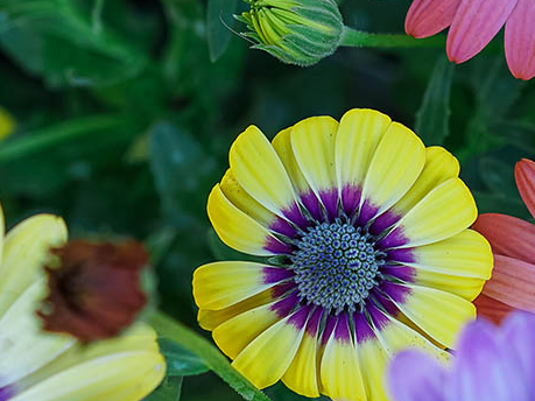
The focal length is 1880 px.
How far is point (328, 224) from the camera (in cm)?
26.9
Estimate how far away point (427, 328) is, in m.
0.258
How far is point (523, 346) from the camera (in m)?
0.224
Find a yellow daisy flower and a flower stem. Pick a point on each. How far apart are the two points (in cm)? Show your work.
Yellow daisy flower: pixel (339, 255), depth ~ 26.6 cm
Flower stem: pixel (225, 372), depth ~ 25.8 cm
Offset across the image ~ 2.2 cm
Depth offset = 26.6 - 25.8 = 0.8 cm
Total distance = sqrt(offset across the image**2 + depth offset**2) = sqrt(2.2**2 + 0.8**2) = 2.3 cm
